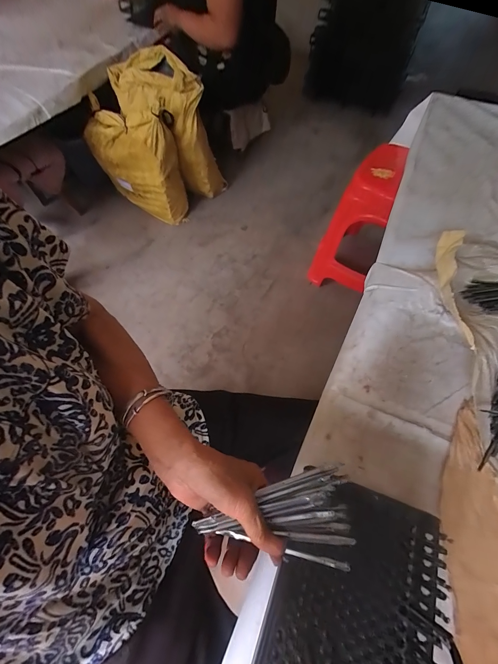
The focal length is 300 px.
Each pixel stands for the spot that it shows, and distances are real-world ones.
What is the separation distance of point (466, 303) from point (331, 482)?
1.471 feet

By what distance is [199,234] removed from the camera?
1.546 metres

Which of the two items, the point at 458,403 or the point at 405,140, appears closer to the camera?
the point at 458,403

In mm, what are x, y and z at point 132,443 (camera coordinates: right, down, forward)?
(-146, 140, 374)

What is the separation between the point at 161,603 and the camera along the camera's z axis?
39.8 cm

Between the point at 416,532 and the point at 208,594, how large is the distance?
0.315 m

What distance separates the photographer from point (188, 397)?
1.706ft

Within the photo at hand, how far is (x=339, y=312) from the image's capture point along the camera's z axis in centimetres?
132.6

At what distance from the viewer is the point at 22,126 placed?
1.105 meters

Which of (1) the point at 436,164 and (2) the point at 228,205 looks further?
(2) the point at 228,205

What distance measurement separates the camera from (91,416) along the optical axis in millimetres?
266

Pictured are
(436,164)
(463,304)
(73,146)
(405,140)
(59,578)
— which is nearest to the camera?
(59,578)

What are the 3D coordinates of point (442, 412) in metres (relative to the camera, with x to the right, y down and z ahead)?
(0.303, 0.125, 0.468)

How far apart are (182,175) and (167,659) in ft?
5.318

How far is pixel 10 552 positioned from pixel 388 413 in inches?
18.12

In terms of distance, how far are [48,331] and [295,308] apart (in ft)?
4.152

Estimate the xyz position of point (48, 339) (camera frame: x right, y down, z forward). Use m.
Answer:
(-0.171, 0.006, 0.256)

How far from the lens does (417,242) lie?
642 millimetres

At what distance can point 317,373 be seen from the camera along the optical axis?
1073mm

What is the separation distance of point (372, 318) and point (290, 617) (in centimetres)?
42.3

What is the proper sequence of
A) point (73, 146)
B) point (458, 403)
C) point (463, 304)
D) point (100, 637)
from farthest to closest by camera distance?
point (73, 146)
point (463, 304)
point (458, 403)
point (100, 637)

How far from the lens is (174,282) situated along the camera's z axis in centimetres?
133.9

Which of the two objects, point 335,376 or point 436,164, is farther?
point 436,164
